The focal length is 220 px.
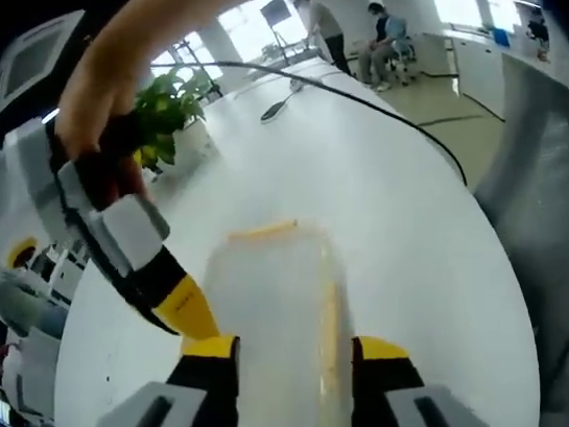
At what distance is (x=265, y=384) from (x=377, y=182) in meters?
0.264

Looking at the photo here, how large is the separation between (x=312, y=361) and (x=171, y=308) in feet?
0.425

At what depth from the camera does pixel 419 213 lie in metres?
0.209

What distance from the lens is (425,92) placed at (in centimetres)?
212.6

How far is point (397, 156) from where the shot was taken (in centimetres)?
28.4

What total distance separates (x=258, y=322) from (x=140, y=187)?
0.559 ft

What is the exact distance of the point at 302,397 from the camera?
0.135m

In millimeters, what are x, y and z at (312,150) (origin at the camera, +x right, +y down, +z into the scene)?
(49, -113, 382)

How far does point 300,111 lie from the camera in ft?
1.840

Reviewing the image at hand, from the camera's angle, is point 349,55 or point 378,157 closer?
point 378,157

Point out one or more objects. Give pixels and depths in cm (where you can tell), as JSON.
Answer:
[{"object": "yellow latches", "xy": [329, 327], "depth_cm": 17.2}, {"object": "clear container", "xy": [275, 342]}]

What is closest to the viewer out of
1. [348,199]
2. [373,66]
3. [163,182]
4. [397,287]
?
[397,287]

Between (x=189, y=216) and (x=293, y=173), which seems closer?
(x=293, y=173)

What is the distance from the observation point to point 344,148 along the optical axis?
347mm

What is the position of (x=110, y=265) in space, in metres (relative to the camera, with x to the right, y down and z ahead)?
(-0.141, 0.037, 0.131)

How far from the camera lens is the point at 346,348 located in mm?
153

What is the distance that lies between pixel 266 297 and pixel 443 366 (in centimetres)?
18.5

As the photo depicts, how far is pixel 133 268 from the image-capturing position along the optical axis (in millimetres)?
84
